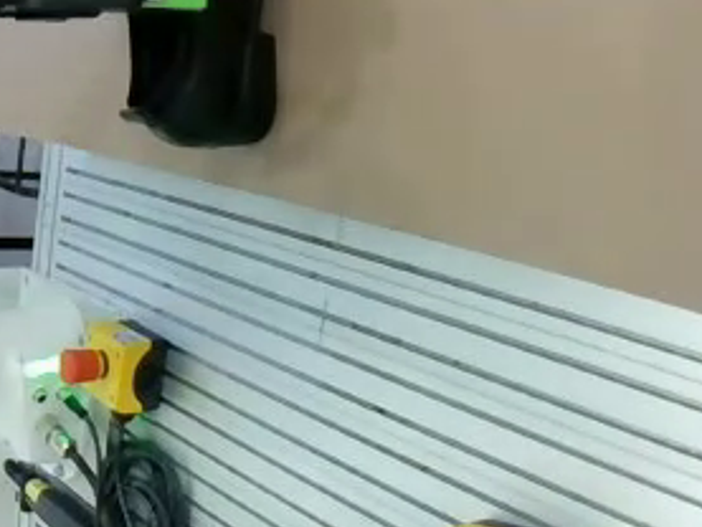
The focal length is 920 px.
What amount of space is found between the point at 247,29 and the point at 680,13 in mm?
289

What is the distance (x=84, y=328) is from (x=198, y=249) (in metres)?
0.220

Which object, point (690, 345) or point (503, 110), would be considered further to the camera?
point (690, 345)

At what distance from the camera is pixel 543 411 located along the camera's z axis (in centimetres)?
64.6

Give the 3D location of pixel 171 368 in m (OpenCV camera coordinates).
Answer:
(-0.187, 0.109, 0.947)

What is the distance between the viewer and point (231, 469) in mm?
887

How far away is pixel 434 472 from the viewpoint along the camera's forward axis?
2.342ft

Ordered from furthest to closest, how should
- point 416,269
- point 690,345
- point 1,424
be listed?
point 1,424 → point 416,269 → point 690,345

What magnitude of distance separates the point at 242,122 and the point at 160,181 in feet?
1.191

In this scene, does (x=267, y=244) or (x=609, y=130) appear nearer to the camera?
(x=609, y=130)

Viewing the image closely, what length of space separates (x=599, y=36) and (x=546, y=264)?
12.4 cm

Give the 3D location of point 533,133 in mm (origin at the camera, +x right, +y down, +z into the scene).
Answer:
(99, -71, 491)

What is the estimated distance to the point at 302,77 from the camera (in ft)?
2.000

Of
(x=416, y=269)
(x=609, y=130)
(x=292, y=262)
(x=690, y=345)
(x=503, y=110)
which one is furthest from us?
(x=292, y=262)

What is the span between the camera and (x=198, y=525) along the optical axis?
36.28 inches

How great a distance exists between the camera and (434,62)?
53.7 centimetres

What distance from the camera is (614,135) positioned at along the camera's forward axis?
0.458 m

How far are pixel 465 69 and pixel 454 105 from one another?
21mm

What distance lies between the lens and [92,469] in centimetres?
98.4

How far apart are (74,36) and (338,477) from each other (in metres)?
0.466

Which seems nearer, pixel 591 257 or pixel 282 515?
pixel 591 257

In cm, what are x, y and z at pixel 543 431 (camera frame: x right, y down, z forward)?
(13.9, 11.9, 64.6)

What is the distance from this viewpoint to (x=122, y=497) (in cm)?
96.6
